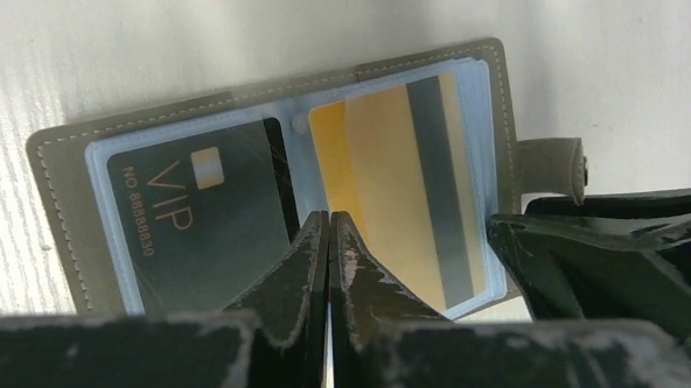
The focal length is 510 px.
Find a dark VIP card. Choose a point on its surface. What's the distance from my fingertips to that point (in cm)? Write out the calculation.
Where the fingertips would meet: at (330, 223), depth ≈ 14.9 cm
Dark VIP card: at (203, 196), depth ≈ 14.2 cm
Forward = object depth - fingertip depth = 14.2 - 14.9 = -0.7 cm
Right of the fingertips ≈ -3.6 cm
Down from the fingertips ≈ -0.8 cm
Distance = √(forward² + right² + down²) = √((-0.7)² + (-3.6)² + (-0.8)²) = 3.8 cm
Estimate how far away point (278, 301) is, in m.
0.08
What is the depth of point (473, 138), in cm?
18.0
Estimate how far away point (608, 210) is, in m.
0.16
